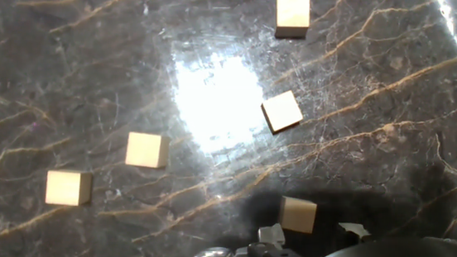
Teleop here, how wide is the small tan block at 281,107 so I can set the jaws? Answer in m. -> approx. 0.02 m
